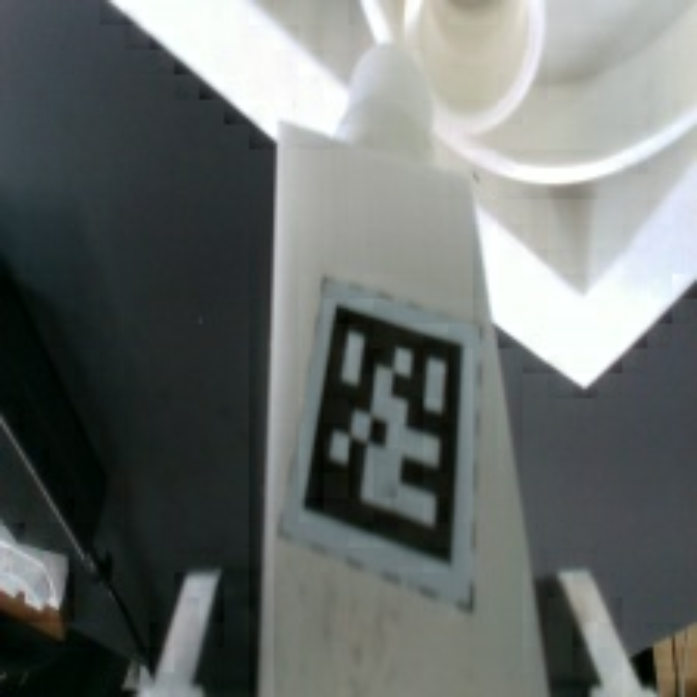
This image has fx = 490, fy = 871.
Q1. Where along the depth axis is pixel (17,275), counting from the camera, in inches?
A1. 9.6 inches

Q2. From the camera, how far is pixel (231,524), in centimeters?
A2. 32.7 centimeters

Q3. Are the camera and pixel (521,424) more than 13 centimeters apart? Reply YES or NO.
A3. YES

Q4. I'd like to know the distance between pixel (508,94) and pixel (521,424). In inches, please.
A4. 4.8 inches

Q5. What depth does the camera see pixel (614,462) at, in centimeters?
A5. 22.7 centimeters

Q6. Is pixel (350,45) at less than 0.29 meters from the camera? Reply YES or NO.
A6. YES

